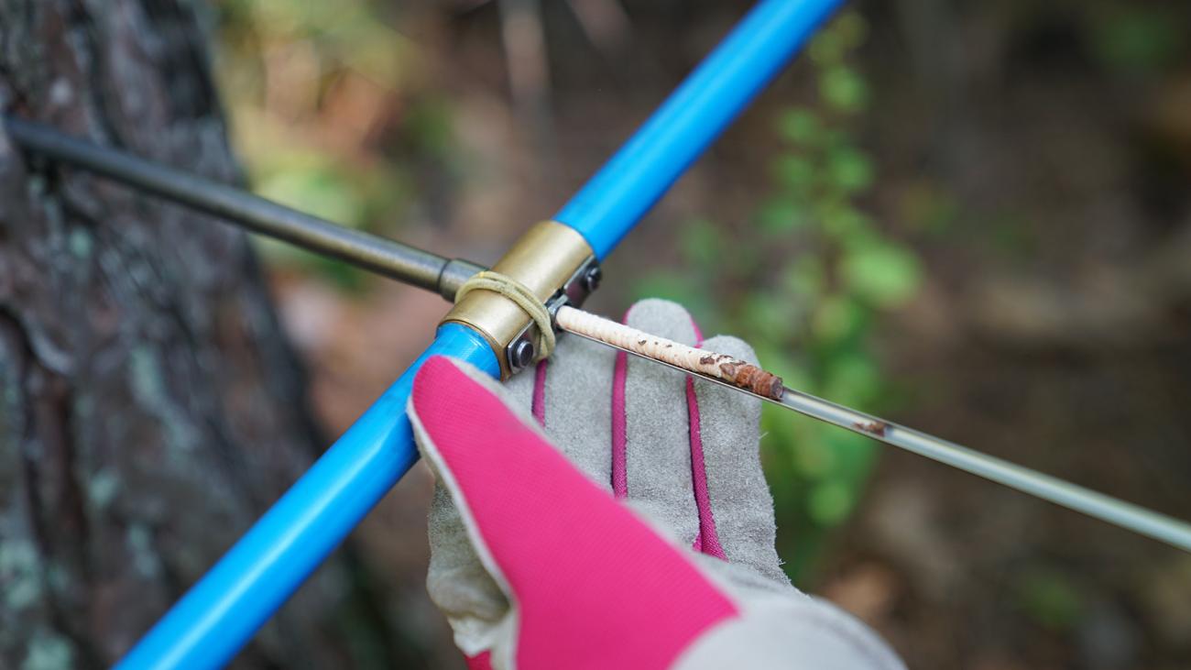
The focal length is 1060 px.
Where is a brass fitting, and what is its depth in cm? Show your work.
Pixel: (532, 270)
Endpoints: (480, 333), (573, 229)
Size in the image = sqrt((573 - 480)^2 + (333 - 229)^2) = 140 px
Real size: about 4.1 cm
Depth = focal length * real size / size in the image = 1060 * 4.1 / 140 = 31.0 cm
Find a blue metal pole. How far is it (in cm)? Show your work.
Pixel: (299, 527)
Endpoints: (163, 666), (481, 337)
Size in the image = sqrt((481 - 163)^2 + (666 - 337)^2) = 458 px
Real size: about 11.9 cm
Depth = focal length * real size / size in the image = 1060 * 11.9 / 458 = 27.5 cm
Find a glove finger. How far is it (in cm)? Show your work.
Pixel: (655, 426)
Endpoints: (650, 300), (683, 545)
Size in the image = sqrt((683 - 650)^2 + (545 - 300)^2) = 247 px
Real size: about 7.0 cm
Depth = focal length * real size / size in the image = 1060 * 7.0 / 247 = 30.0 cm
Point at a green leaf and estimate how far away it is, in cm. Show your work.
Pixel: (882, 273)
Endpoints: (842, 266), (921, 281)
Size in the image = sqrt((921 - 842)^2 + (281 - 266)^2) = 80 px
Real size: about 4.7 cm
Depth = focal length * real size / size in the image = 1060 * 4.7 / 80 = 62.3 cm
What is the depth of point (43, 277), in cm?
39.8
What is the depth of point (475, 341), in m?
0.30
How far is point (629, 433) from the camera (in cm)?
30.3
